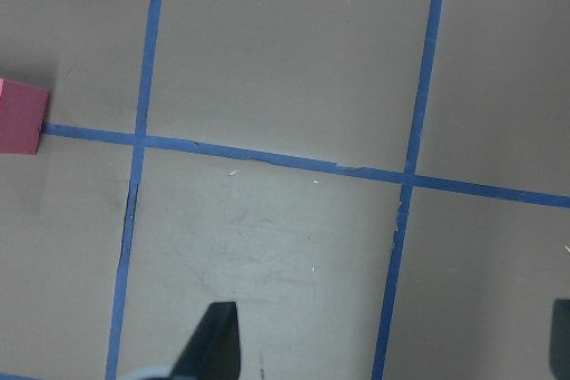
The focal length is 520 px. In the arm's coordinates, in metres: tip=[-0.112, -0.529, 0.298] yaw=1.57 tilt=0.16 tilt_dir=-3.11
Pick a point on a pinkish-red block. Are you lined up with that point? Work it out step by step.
Pinkish-red block: pixel (17, 103)
Going straight down, the gripper lands at: (379, 215)
Gap right in the picture ≈ -0.295 m
Gap up in the picture ≈ 0.099 m
Picture right, in the arm's axes = (cos(yaw), sin(yaw)) = (cos(1.57), sin(1.57)) = (0.001, 1.000)
Picture up, in the arm's axes = (-sin(yaw), cos(yaw)) = (-1.000, 0.001)
Move = gap right × picture right + gap up × picture up = -0.295 × (0.001, 1.000) + 0.099 × (-1.000, 0.001) = (-0.099, -0.295) m
Target = tip + move = (-0.112, -0.529) + (-0.099, -0.295) = (-0.211, -0.824) m
Distance to move = √((-0.099)² + (-0.295)²) = 0.311 m
Lined up (within 0.02 m)? 0.311 ≥ 0.02, so no
